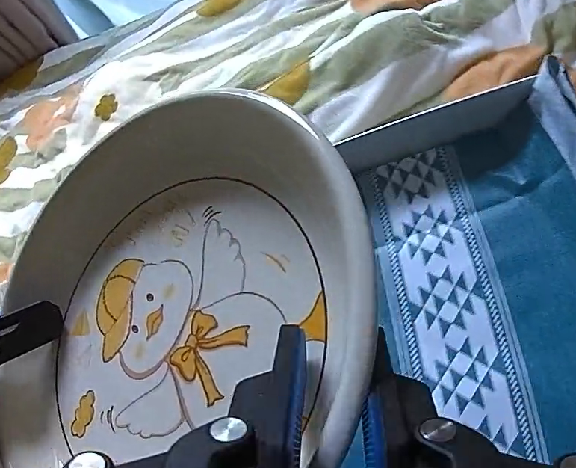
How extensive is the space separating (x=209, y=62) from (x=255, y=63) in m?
0.141

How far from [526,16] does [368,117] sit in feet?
0.948

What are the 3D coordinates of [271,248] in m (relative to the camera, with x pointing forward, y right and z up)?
(0.146, -0.005, -0.005)

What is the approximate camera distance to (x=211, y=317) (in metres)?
0.151

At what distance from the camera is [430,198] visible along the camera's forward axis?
1.011ft

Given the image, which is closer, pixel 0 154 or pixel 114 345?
pixel 114 345

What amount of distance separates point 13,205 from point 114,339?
99.1 centimetres

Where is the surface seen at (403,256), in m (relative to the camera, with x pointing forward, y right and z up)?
(0.297, 0.076, -0.015)

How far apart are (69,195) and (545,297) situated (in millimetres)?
262

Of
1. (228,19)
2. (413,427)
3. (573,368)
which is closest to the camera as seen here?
(413,427)

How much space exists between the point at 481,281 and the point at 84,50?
1.376 metres

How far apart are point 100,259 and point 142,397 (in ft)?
0.224

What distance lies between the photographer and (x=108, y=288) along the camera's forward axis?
0.185m

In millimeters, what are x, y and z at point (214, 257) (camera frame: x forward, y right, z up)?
(159, -26, -8)

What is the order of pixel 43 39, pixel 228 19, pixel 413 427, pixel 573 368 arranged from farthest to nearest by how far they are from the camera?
pixel 43 39, pixel 228 19, pixel 573 368, pixel 413 427

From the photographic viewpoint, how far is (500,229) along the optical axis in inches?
10.74

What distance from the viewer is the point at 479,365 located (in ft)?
0.793

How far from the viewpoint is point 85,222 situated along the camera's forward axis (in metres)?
0.197

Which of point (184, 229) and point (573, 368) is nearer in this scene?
point (184, 229)

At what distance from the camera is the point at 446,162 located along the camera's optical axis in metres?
0.312

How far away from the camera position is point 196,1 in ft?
3.343

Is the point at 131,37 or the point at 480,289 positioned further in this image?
the point at 131,37

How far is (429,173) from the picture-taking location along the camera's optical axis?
12.41 inches
